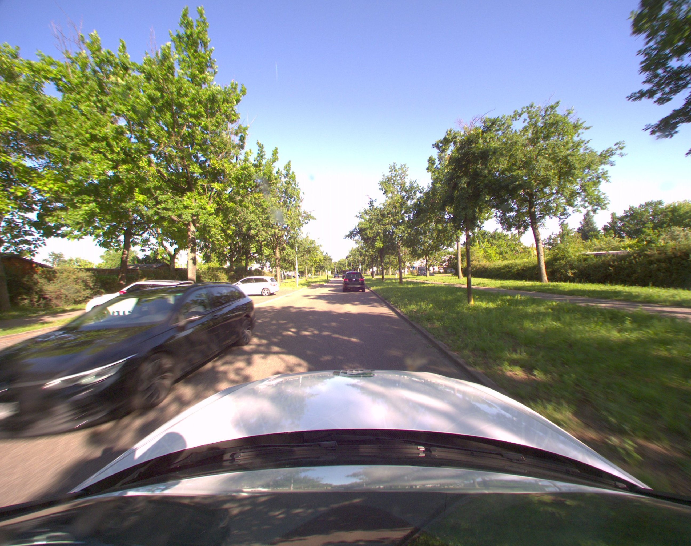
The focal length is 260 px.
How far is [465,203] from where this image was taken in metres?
8.38

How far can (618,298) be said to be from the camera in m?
9.16

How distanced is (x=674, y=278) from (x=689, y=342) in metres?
13.5

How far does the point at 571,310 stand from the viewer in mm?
7229

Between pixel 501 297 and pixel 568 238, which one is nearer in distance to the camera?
pixel 501 297

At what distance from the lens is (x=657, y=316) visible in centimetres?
564

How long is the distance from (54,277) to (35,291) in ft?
5.09

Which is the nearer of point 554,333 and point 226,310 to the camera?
point 226,310

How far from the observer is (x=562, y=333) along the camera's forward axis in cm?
482

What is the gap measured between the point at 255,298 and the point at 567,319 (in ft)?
24.8

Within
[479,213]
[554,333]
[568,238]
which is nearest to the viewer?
[554,333]

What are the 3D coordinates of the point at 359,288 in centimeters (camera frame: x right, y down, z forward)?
(68, 128, 2003)

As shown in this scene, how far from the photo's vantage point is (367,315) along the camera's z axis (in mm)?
9501

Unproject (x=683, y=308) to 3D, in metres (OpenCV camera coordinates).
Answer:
(8.97, 0.97, 6.97)

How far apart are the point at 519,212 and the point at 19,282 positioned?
26884 mm

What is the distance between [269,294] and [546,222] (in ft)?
63.7

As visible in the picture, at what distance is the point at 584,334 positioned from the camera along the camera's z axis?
480cm

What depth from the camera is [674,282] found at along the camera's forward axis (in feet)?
42.0

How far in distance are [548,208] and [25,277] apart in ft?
94.3

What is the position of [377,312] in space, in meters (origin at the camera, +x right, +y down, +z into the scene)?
(1.03, 1.55, 9.95)

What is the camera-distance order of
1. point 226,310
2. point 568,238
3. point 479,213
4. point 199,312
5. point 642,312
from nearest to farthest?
point 199,312, point 226,310, point 642,312, point 479,213, point 568,238

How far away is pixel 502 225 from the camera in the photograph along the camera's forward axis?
19849 mm

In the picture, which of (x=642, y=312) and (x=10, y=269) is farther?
(x=10, y=269)
